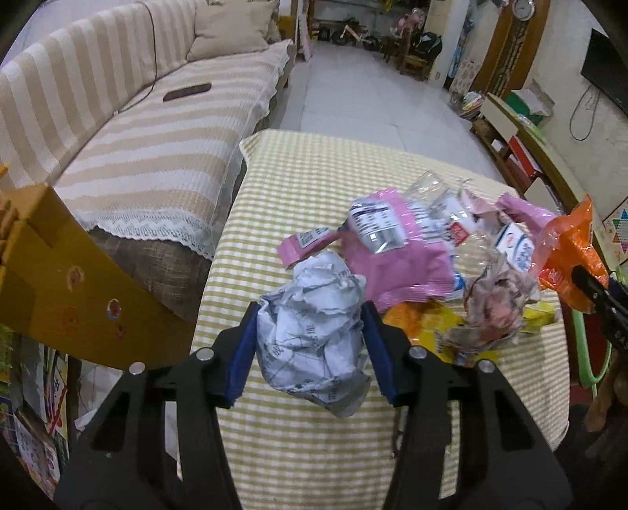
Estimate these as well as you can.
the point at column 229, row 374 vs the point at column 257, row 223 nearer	The point at column 229, row 374
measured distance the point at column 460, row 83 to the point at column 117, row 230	318 cm
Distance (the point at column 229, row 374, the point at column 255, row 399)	13 cm
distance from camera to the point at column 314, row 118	127 cm
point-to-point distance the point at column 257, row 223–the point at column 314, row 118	124 cm
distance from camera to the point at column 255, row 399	17 cm
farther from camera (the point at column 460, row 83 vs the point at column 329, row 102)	The point at column 460, row 83
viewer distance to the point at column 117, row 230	30 cm
